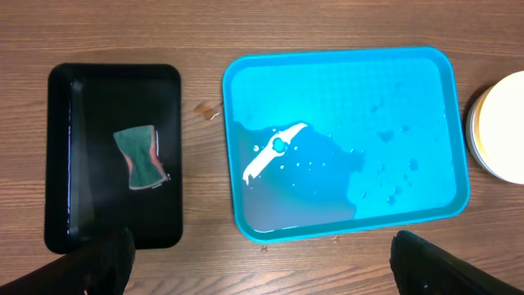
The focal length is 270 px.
Give the distance from the end effector fingertips to the turquoise tray at <346, 152>. In cm, please. Return JSON.

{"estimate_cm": 39.1}

How long is a straight line from the fingertips to the black tray at <108, 98>? In cm, please. Return JSON.

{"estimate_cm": 42.0}

